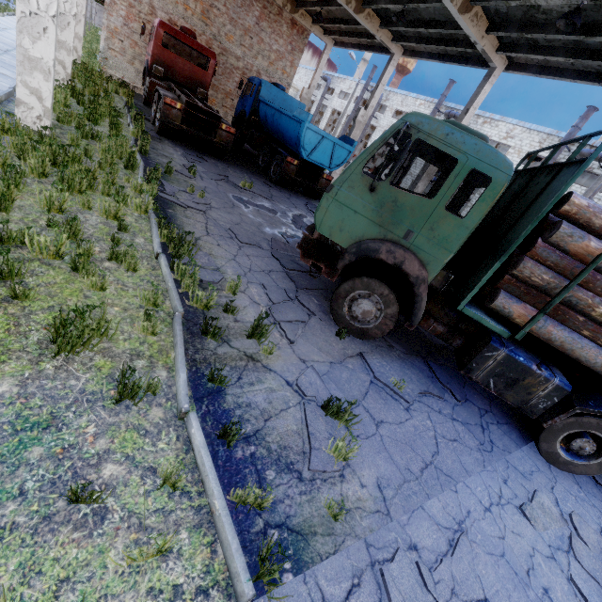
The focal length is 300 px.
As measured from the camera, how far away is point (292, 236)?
8.91 metres

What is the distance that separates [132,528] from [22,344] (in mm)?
2018

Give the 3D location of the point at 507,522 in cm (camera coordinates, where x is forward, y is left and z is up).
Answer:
(383, -263, -282)

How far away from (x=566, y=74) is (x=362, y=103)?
5828cm

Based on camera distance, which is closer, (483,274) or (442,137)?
(442,137)

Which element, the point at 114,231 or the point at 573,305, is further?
the point at 114,231

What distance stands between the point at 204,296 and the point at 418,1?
13609mm

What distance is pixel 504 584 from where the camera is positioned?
123 inches

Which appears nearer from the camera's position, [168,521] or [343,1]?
[168,521]

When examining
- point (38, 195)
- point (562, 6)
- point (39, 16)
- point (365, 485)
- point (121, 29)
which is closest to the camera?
point (365, 485)

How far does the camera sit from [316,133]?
12.7 meters

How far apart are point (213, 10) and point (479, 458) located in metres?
23.7

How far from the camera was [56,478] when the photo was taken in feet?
7.24

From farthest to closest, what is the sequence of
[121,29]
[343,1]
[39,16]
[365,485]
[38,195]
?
[121,29], [343,1], [39,16], [38,195], [365,485]

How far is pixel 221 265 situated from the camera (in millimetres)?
5812

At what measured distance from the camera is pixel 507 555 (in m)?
3.44

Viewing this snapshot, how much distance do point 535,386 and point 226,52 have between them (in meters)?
22.9

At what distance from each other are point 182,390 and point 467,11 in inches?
532

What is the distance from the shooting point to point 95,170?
610cm

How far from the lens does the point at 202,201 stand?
796 cm

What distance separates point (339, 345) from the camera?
5.31 meters

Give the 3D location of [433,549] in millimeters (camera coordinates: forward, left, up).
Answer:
(3082, -1353, -2547)

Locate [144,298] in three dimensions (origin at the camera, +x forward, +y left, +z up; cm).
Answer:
(399, 207, 3)
